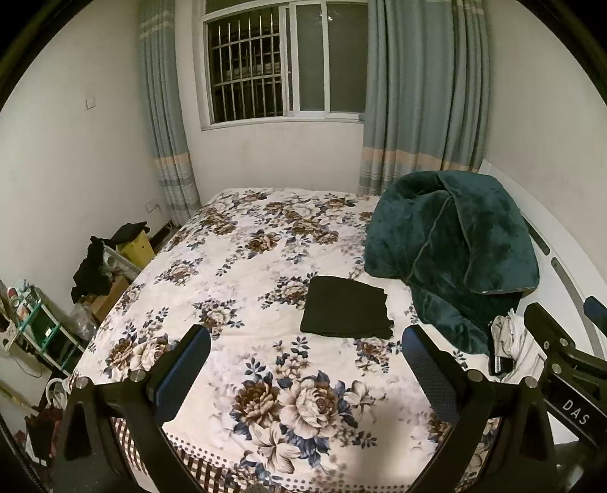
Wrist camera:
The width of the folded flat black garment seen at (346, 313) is 31.6 cm.
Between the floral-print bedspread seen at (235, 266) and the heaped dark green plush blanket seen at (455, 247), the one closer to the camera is the heaped dark green plush blanket.
